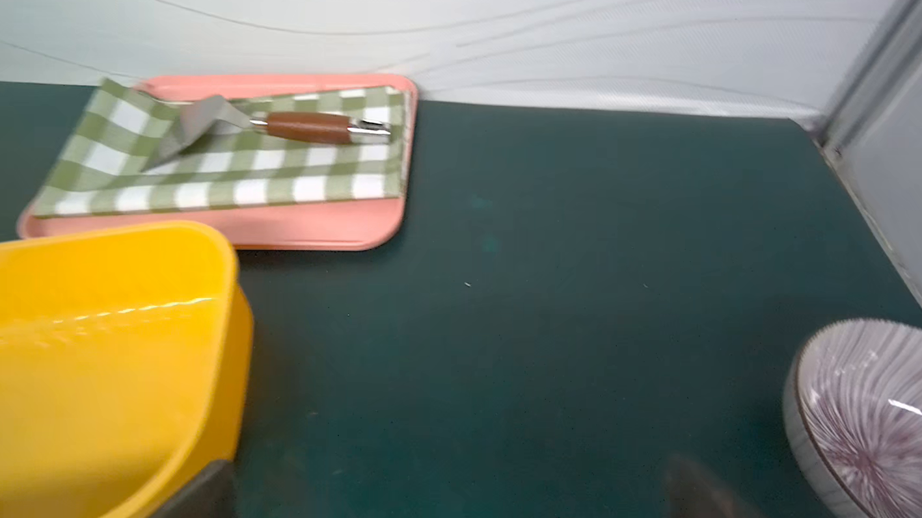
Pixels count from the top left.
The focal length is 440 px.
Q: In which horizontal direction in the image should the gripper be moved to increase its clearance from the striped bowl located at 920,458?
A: left
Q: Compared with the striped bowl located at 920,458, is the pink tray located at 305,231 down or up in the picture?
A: up
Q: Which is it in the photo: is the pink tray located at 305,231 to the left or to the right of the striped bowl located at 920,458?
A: left
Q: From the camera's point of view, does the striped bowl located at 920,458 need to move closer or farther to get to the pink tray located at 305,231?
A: farther
